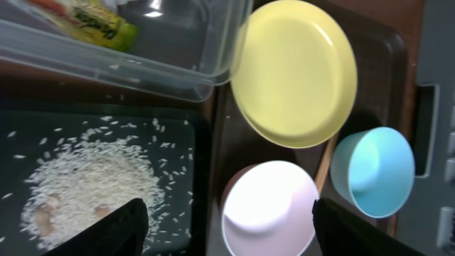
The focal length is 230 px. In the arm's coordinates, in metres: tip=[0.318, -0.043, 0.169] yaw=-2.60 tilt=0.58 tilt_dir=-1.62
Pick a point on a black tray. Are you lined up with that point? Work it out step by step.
Black tray: at (29, 117)
Where the gripper would land: (174, 159)
Gap right in the image ≈ -0.135 m
Gap up in the image ≈ 0.043 m
Image right, in the arm's axes = (cos(yaw), sin(yaw)) = (cos(-2.60), sin(-2.60)) = (-0.857, -0.516)
Image up, in the arm's axes = (-sin(yaw), cos(yaw)) = (0.516, -0.857)
Move = gap right · image right + gap up · image up = -0.135 · (-0.857, -0.516) + 0.043 · (0.516, -0.857) = (0.138, 0.033) m
Target = tip + move = (0.318, -0.043) + (0.138, 0.033) = (0.456, -0.010) m
Length of the move = √(0.138² + 0.033²) = 0.142 m
Lined up (within 0.02 m)? 0.142 ≥ 0.02, so no
